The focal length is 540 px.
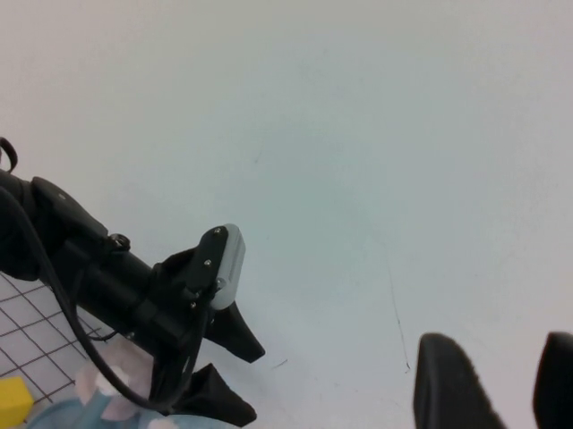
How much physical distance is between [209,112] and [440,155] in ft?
0.725

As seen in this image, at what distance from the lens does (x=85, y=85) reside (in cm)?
57.9

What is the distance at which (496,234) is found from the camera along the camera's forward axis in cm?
42.3

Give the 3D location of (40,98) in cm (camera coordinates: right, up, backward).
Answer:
(-26.6, 13.7, -60.9)

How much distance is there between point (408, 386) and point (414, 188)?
17.8 cm

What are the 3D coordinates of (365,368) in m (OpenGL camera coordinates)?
(0.078, -0.135, -0.496)

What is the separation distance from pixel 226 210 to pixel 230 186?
25 mm

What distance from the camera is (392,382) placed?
0.486 metres

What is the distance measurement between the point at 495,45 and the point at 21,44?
494mm

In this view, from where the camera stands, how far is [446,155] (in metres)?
0.429

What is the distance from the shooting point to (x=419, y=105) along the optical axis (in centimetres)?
43.2

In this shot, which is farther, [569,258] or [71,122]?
[71,122]

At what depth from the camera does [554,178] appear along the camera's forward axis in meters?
0.398

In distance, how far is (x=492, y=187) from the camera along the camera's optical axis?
0.418m

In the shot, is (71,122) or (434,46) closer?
(434,46)

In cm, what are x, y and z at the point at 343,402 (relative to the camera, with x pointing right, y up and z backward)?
(6.0, -17.2, -51.3)

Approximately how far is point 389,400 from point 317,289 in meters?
0.118

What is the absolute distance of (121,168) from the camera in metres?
0.582

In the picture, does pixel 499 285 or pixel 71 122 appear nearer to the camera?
pixel 499 285

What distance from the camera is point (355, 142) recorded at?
0.460m

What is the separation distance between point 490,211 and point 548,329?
103 mm
